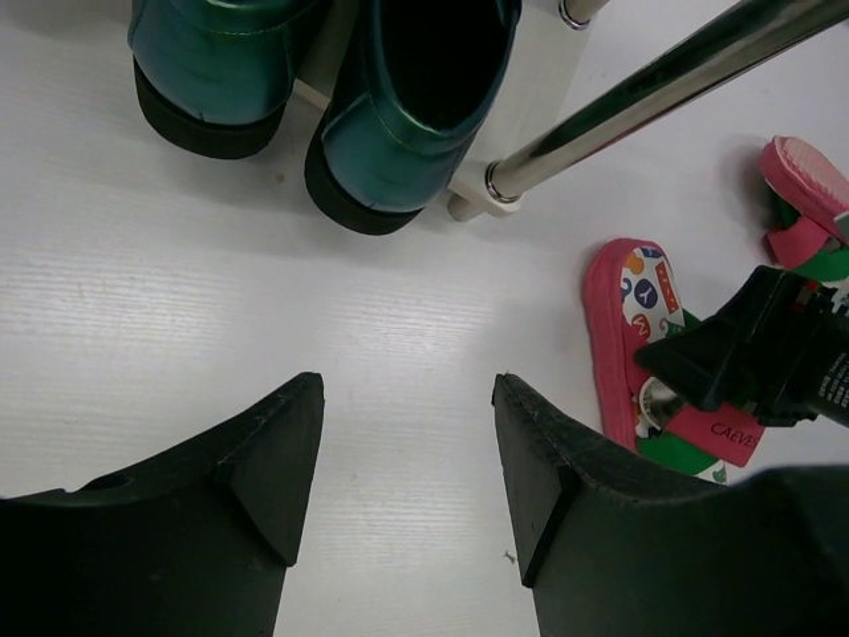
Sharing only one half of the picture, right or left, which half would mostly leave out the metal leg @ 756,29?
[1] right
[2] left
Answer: [2]
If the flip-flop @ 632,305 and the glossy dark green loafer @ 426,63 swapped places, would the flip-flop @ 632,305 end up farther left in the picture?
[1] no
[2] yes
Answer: [2]
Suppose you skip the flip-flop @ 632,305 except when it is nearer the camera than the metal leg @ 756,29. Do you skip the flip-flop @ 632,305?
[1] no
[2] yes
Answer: [2]
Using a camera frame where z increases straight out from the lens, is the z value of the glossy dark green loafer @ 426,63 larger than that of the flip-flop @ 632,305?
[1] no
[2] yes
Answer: [1]
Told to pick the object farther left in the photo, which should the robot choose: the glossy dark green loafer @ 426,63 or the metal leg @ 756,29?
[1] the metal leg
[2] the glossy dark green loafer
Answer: [2]
